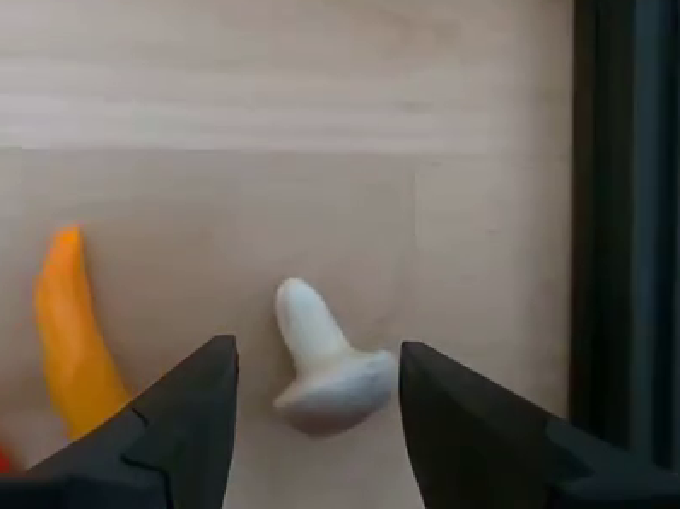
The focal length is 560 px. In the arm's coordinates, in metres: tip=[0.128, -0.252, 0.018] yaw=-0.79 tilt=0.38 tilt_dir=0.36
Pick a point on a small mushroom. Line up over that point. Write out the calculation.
Small mushroom: at (339, 390)
Going straight down, the gripper lands at: (311, 348)
Gap right in the picture ≈ 0.004 m
Gap up in the picture ≈ -0.007 m
Picture right, in the arm's axes = (cos(yaw), sin(yaw)) = (cos(-0.79), sin(-0.79)) = (0.704, -0.710)
Picture up, in the arm's axes = (-sin(yaw), cos(yaw)) = (0.710, 0.704)
Move = gap right × picture right + gap up × picture up = 0.004 × (0.704, -0.710) + (-0.007) × (0.710, 0.704) = (-0.002, -0.008) m
Target = tip + move = (0.128, -0.252) + (-0.002, -0.008) = (0.126, -0.260) m
Length of the move = √((-0.002)² + (-0.008)²) = 0.008 m
Lined up to begin with (within 0.02 m)? 0.008 < 0.02, so yes
